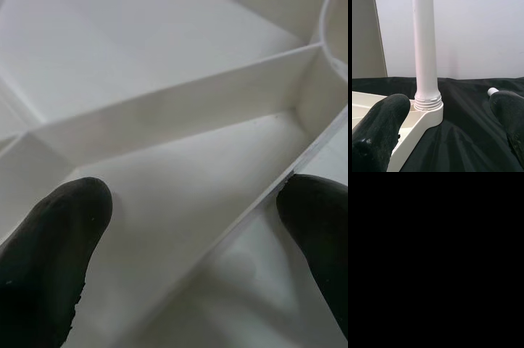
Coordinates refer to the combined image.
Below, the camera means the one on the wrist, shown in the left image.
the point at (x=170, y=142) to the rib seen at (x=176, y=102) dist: 2.2 cm
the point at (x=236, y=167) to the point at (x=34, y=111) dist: 9.6 cm
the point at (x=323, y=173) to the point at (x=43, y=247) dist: 9.1 cm
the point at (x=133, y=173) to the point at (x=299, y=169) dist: 6.1 cm
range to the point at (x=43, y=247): 6.3 cm
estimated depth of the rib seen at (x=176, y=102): 10.2 cm
